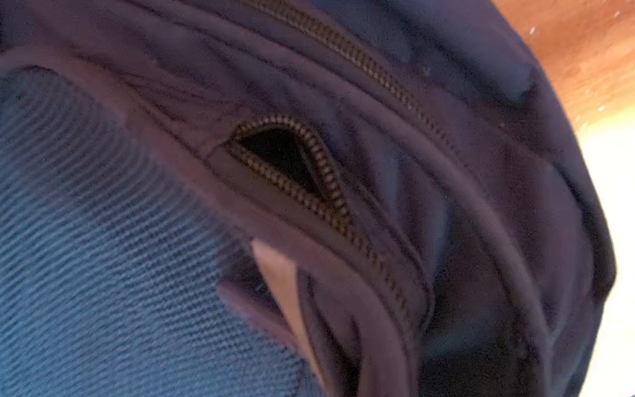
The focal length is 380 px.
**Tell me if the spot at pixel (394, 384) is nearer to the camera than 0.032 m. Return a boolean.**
False

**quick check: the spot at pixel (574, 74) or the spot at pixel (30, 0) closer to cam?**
The spot at pixel (30, 0).

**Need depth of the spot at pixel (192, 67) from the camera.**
Approx. 0.097 m.

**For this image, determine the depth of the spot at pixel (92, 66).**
Approx. 0.094 m.

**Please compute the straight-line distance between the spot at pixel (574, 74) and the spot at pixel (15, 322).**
Approx. 0.255 m.

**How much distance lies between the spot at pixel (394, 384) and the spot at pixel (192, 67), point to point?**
Approx. 0.081 m.

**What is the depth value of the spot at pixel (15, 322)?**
Approx. 0.126 m.

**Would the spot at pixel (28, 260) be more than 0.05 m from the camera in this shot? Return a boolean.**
True

